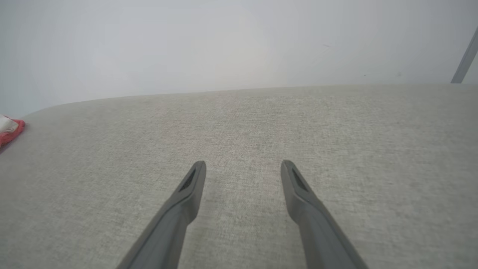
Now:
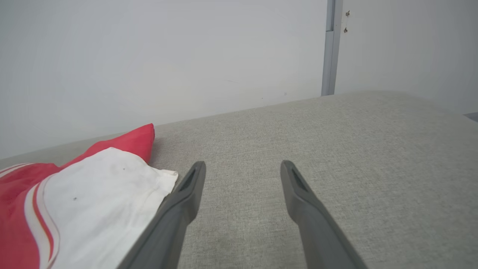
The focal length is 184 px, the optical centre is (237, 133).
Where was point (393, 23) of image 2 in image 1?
out of view
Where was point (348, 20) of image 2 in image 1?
out of view
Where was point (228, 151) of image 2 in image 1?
[367, 140]
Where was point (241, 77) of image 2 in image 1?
[343, 41]
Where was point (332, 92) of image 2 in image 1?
[457, 84]
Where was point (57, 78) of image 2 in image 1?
[128, 18]
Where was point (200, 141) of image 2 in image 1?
[310, 115]
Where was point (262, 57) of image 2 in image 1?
[383, 16]
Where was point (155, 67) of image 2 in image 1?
[238, 15]
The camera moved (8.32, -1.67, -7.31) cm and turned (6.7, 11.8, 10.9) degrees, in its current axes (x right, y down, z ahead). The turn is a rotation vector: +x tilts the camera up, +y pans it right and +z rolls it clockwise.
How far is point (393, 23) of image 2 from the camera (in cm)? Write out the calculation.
Same point in image 1: out of view, so can't triangulate
Depth ≈ 45.7 cm
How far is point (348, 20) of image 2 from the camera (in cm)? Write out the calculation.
Same point in image 1: out of view, so can't triangulate
Depth ≈ 44.8 cm
